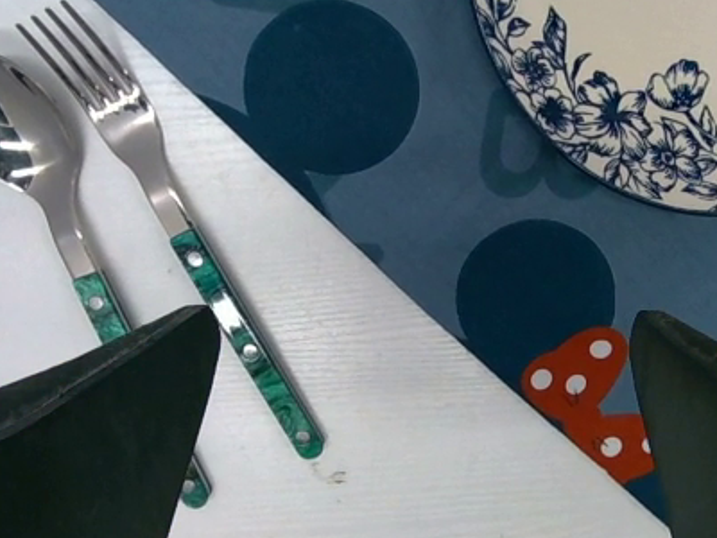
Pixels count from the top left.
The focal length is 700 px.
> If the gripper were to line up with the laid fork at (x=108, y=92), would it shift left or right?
Left.
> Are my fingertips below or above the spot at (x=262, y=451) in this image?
Above.
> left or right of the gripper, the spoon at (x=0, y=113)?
Left.
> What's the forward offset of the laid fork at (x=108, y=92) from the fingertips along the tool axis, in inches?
About 5.7 in.
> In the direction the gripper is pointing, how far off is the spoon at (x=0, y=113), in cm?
About 12.2 cm.
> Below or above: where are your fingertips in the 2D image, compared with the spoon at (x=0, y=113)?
Below.
